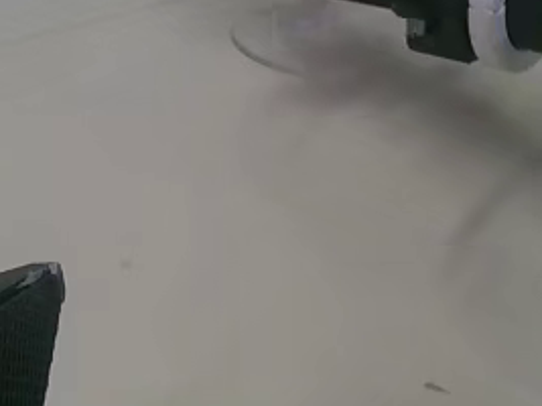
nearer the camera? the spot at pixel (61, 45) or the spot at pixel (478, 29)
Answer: The spot at pixel (478, 29).
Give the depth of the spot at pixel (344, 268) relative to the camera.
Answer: 244 millimeters.
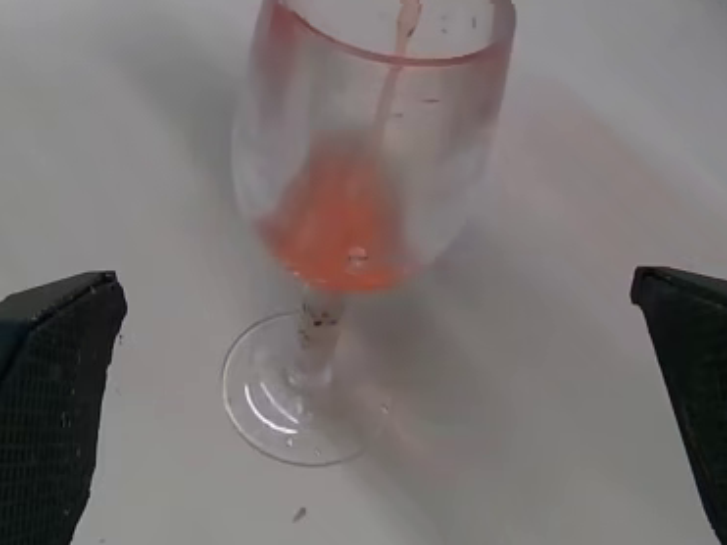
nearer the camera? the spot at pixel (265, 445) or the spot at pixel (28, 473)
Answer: The spot at pixel (28, 473).
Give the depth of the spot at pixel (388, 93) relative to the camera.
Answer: 166 millimeters.
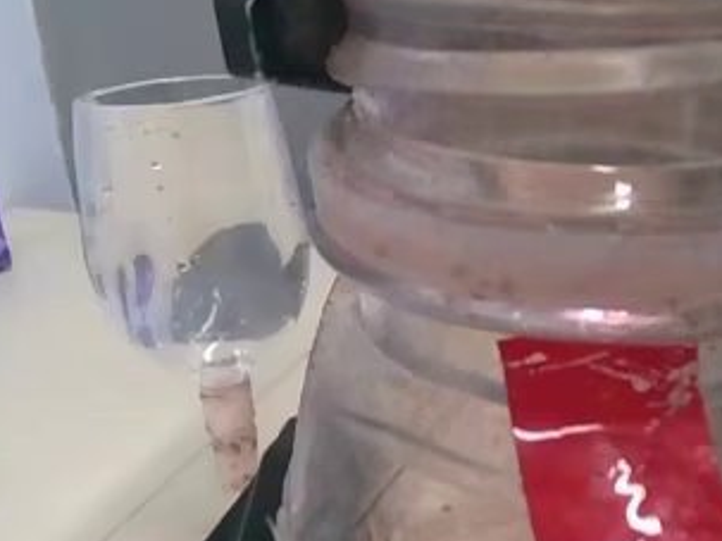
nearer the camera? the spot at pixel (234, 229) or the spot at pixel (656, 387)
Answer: The spot at pixel (656, 387).
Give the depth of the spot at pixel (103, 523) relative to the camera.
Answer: 372 millimeters.
